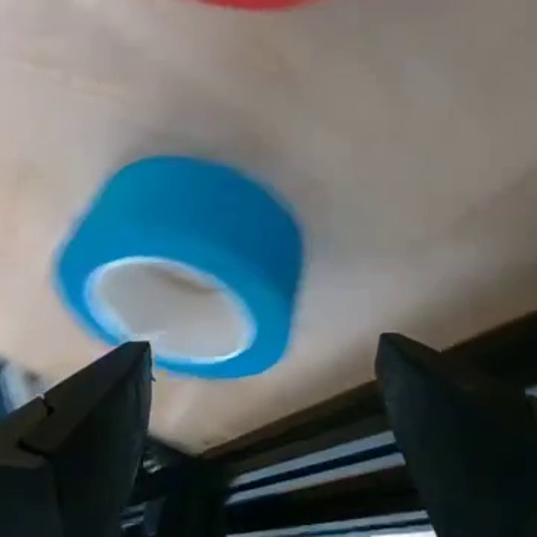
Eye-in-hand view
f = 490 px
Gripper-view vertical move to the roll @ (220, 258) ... up
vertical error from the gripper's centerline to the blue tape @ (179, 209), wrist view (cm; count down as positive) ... -3.1
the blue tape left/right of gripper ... left
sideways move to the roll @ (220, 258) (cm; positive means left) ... 1.0
